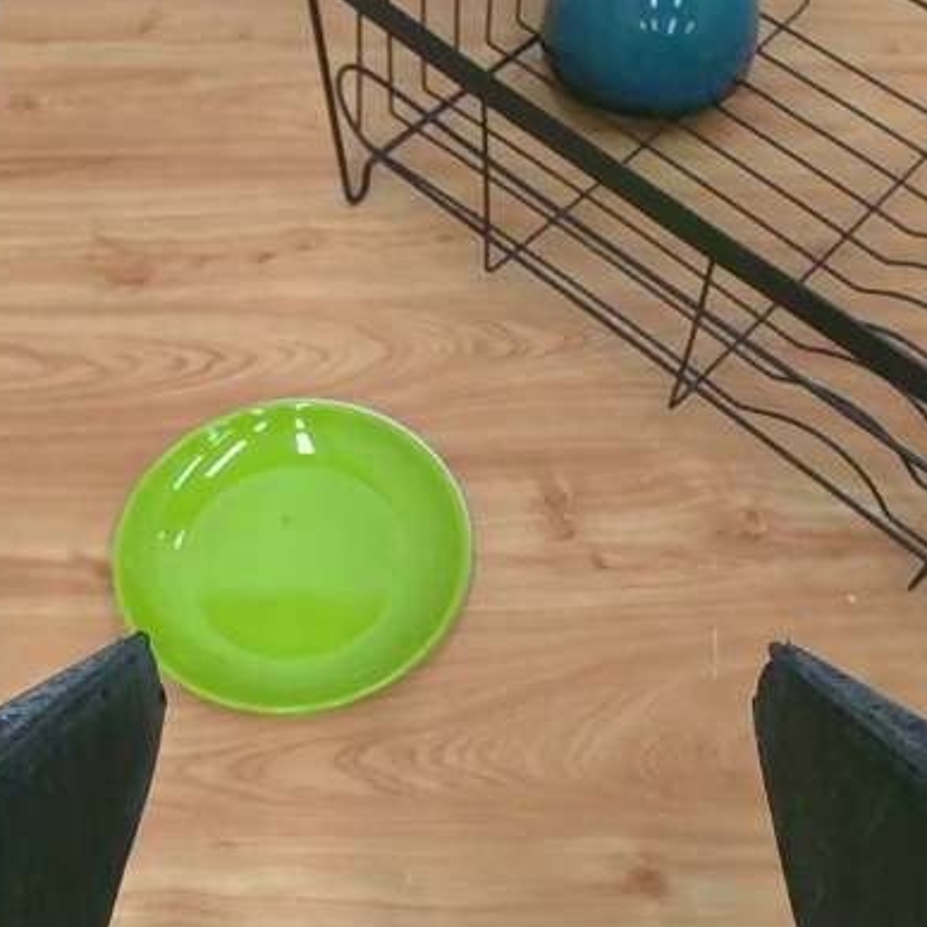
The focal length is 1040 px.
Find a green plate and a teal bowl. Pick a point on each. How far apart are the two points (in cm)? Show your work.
Green plate: at (290, 548), depth ≈ 46.2 cm
Teal bowl: at (648, 22), depth ≈ 53.1 cm
Gap in the image plane ≈ 32.2 cm
Depth gap = 53.1 − 46.2 = 6.9 cm
Distance = √(gap in the image plane² + depth gap²) = √(32.2² + 6.9²) = 32.9 cm
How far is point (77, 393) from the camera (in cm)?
50.4
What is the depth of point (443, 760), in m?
0.431
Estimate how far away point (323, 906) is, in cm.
40.4
